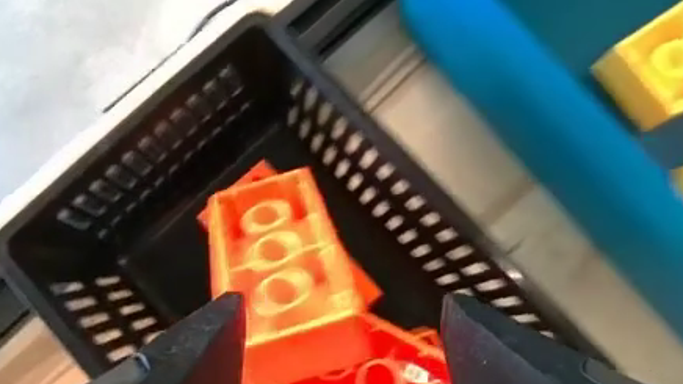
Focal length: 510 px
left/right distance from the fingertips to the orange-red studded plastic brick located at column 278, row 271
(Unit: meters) Seen from the wrist camera, the orange-red studded plastic brick located at column 278, row 271 is offset from the fingertips by 0.018m to the left.
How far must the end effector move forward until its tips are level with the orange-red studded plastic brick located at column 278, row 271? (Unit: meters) In the pointing direction, the distance still to close between the jaws and the orange-red studded plastic brick located at column 278, row 271 is 0.036m.
